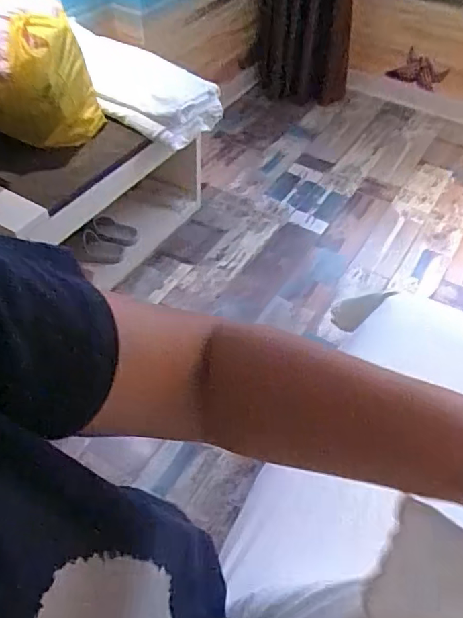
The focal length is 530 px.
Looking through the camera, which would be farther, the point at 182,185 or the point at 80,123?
the point at 182,185

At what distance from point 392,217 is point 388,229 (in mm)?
75

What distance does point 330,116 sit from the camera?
2306 mm

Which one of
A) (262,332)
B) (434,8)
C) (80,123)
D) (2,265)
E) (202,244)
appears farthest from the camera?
(434,8)

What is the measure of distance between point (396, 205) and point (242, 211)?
0.606 m

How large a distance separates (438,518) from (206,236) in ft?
5.325

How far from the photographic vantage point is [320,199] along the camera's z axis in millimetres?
2006

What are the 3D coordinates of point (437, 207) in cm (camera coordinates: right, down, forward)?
(78.0, -38.1, 199.6)

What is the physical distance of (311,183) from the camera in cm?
201.7

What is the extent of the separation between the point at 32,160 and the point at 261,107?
104.9 cm

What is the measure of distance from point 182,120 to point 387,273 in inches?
33.64

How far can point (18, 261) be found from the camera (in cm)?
27.6

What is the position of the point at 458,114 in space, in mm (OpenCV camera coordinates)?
(989, -844, 2307)

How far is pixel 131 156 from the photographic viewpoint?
1.423 metres

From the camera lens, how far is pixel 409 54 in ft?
7.289

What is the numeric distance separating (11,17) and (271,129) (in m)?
1.189

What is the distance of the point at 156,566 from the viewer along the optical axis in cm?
36.7

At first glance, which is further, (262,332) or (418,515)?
(262,332)

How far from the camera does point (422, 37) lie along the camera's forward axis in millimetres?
2182

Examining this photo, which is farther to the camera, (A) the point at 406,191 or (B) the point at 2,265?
(A) the point at 406,191

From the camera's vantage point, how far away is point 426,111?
2.251 m

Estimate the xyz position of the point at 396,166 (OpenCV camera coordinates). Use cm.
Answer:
(66.4, -57.0, 212.9)

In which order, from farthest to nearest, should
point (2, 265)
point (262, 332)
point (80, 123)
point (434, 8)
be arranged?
point (434, 8)
point (80, 123)
point (262, 332)
point (2, 265)
